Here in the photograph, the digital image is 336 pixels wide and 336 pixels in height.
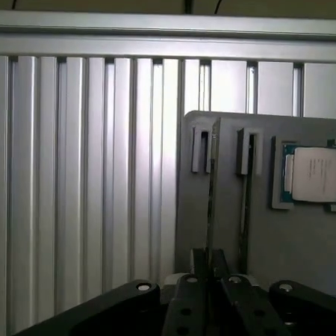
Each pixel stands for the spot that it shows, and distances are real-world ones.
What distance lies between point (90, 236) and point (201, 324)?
18.6 centimetres

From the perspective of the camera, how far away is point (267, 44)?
0.804 feet

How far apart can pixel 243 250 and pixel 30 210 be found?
0.18m

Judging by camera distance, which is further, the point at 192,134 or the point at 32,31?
the point at 32,31

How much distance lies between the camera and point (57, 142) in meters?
0.25

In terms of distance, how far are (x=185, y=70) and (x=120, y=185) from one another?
4.39 inches

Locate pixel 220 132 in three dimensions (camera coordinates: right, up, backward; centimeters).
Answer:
(4.2, 2.9, -23.5)

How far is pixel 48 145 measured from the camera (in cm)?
25.2

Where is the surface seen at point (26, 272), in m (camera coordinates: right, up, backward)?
(-0.119, -0.088, -0.250)

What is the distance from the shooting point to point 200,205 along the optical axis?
23.5 centimetres

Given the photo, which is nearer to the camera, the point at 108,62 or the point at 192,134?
the point at 192,134

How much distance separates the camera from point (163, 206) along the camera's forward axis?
246mm

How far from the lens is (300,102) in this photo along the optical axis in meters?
0.24

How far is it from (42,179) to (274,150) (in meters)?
0.19

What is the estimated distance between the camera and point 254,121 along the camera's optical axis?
0.23m

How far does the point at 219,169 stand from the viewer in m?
0.23

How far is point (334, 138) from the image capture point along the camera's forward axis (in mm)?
232

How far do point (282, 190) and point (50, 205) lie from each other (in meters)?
0.19

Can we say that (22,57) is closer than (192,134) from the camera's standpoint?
No

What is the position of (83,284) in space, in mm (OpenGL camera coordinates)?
(-71, -99, -249)

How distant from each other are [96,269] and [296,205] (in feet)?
0.57
